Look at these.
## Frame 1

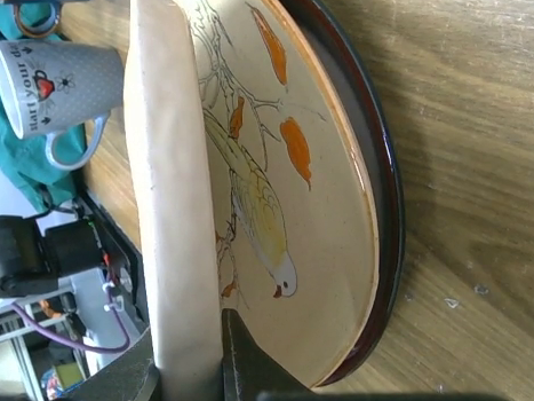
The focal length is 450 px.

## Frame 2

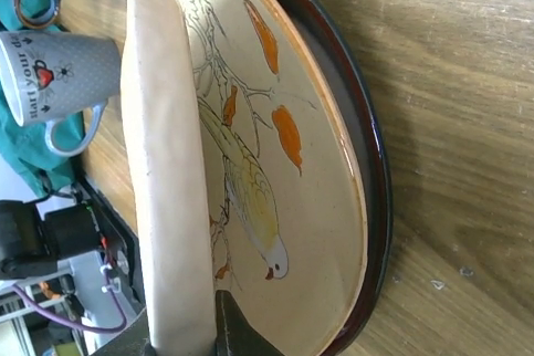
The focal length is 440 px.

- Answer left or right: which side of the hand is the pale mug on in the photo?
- Left
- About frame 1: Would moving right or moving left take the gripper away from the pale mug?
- Right
